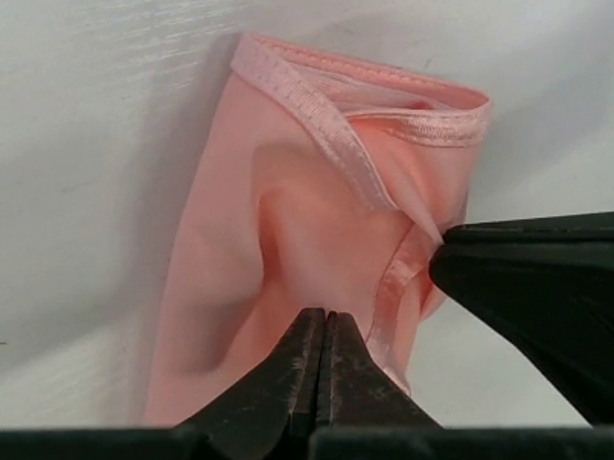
How far away does point (241,168) sit from the point where this was shot? Use a full sentence.
The distance between the lens and point (241,168) is 14.4cm.
distance from camera to the cloth near (300,209)? Use a full sentence.
From where the picture was taken, the cloth near (300,209) is about 14.9cm away.
Is point (494,355) nearer to the point the photo was taken from than point (22,412)? Write 1 for yes and 0 for no.
0
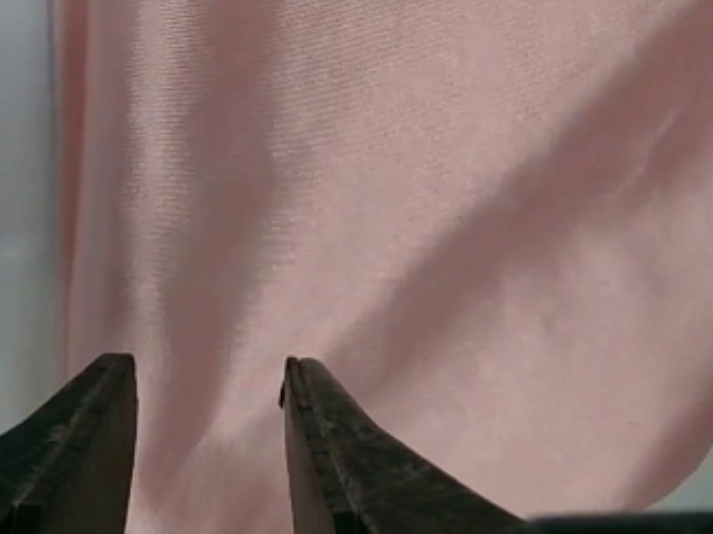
How far away does point (669,482) sit from the point where this was shot? Use a full sentence.
The distance between the lens and point (669,482) is 31.3cm.
distance from camera to the napkin near (458,133)? Use a full sentence.
From where the picture was taken, the napkin near (458,133) is about 20.4cm away.
Is point (5,490) nearer to the point the photo was taken from than point (433,318)? Write 1 for yes and 0 for no.
1
